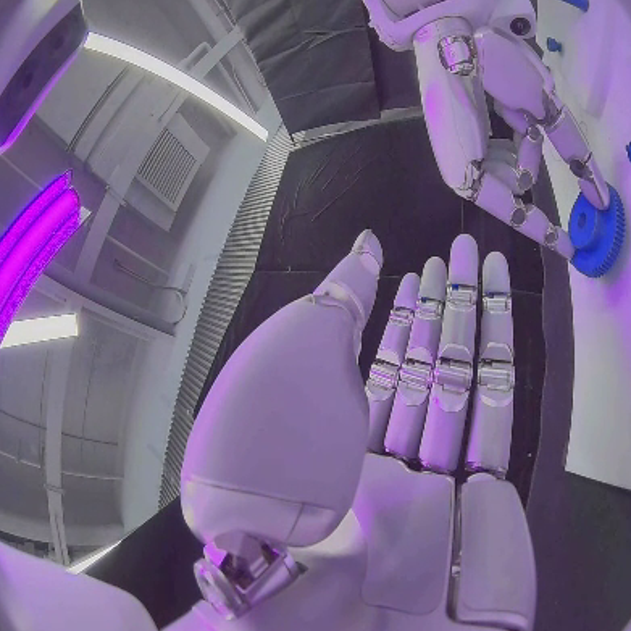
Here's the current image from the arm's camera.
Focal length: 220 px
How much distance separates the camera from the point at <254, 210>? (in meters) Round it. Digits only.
1.58

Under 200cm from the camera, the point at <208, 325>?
yes

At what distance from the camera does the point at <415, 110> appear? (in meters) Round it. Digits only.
0.93

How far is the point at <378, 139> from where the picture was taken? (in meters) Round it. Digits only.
1.01

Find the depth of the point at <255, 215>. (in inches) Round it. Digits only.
61

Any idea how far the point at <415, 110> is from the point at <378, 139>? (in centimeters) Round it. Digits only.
26

